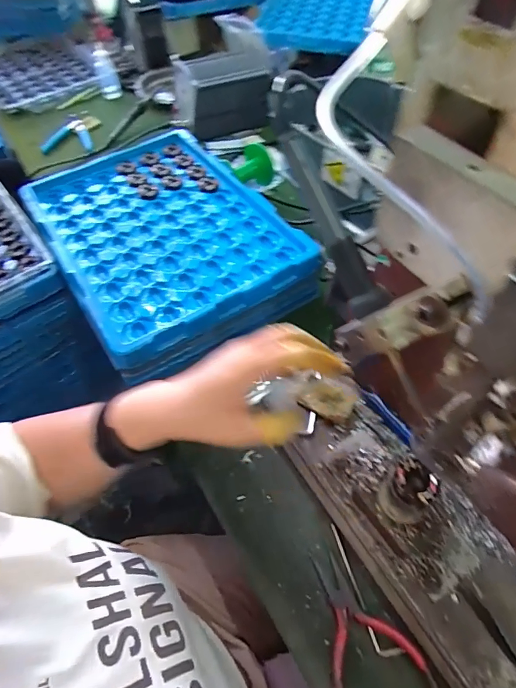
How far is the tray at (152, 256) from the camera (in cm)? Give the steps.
Endpoints: (104, 352), (315, 242)
Actual span ~ 32.7 cm
Apparent span = sqrt((315 - 104)**2 + (352 - 242)**2) = 238 px
Focal length ~ 420 px
Depth = focal length * actual span / apparent span = 420 * 32.7 / 238 = 57.7 cm
